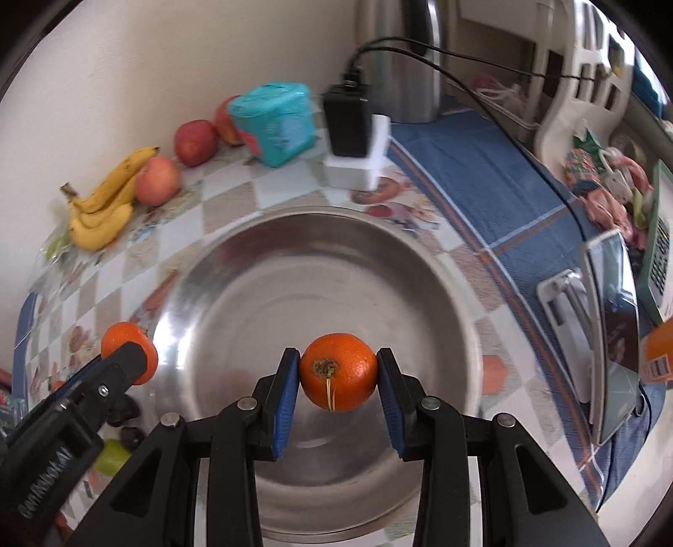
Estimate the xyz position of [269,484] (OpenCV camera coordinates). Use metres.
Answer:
(-0.046, 0.135, 0.137)

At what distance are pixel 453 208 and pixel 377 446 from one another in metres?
0.209

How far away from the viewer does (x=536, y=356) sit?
0.148 metres

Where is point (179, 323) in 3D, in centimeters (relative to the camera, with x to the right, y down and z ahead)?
(-12.8, 2.8, 18.3)

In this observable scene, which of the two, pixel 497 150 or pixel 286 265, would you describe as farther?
pixel 497 150

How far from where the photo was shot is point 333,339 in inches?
4.39

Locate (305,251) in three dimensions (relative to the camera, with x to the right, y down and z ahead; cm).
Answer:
(-2.4, -3.1, 20.7)

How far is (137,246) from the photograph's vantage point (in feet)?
0.856

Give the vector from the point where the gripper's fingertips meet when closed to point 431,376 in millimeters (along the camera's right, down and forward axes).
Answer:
(61, 20, 24)

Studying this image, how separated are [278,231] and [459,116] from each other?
333 millimetres

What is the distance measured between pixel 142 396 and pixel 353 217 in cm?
24.8

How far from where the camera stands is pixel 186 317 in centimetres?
18.8

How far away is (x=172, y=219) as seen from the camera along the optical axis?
26.9 cm

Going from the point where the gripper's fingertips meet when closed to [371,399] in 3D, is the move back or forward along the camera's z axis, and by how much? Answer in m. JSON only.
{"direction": "forward", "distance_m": 0.030}

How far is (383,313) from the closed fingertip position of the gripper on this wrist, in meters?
0.066

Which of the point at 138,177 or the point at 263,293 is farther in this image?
the point at 138,177

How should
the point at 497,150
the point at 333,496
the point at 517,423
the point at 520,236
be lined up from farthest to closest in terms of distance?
the point at 497,150 → the point at 520,236 → the point at 333,496 → the point at 517,423

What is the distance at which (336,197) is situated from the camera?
0.793 feet

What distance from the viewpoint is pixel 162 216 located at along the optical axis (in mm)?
276

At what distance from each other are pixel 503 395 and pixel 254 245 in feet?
0.733

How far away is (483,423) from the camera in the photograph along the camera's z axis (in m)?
0.070

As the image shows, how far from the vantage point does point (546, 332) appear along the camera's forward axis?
15.4 centimetres

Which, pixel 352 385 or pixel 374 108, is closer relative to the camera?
pixel 352 385

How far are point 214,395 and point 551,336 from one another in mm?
271

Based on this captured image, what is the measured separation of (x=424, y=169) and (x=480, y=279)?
0.446 feet

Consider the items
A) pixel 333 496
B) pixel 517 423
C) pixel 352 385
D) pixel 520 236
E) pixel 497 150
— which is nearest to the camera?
pixel 517 423

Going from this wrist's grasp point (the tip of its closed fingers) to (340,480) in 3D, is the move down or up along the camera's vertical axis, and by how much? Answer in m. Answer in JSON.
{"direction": "down", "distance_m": 0.088}
